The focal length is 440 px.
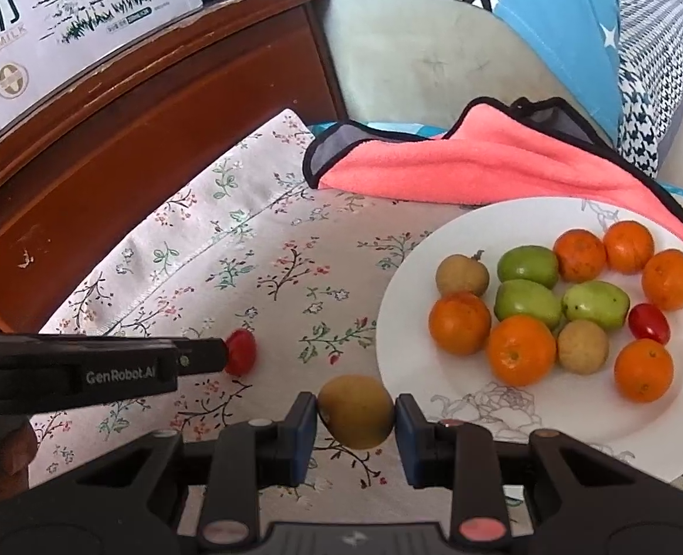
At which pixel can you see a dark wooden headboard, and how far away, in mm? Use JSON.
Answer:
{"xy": [137, 141], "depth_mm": 342}

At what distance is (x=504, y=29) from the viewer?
0.30 m

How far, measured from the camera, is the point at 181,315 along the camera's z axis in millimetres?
309

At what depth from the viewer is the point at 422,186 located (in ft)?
1.07

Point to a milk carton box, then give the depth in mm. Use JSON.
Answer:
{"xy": [37, 6], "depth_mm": 253}

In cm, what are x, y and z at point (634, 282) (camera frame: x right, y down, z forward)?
(17.0, 0.1, 21.2)

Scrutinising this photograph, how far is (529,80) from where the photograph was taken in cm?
32.2

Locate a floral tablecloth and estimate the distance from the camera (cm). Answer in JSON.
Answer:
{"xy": [242, 259], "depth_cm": 33.9}

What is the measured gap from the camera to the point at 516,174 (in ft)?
0.97

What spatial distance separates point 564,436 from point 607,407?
0.399 ft

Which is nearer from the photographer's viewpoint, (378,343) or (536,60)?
(378,343)

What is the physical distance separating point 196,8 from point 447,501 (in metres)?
0.49

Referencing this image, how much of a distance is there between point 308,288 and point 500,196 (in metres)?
0.15

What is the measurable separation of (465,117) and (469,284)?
0.611 feet

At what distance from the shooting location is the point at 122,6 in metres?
0.32

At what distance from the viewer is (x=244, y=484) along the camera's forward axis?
68 mm

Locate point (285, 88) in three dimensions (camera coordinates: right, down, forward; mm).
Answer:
(-61, -204, 438)

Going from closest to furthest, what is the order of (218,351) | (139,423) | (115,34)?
1. (218,351)
2. (139,423)
3. (115,34)

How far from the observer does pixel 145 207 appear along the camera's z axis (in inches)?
14.51

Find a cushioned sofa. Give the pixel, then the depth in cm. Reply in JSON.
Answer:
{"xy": [447, 53], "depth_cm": 36.5}

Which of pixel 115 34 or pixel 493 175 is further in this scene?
pixel 115 34
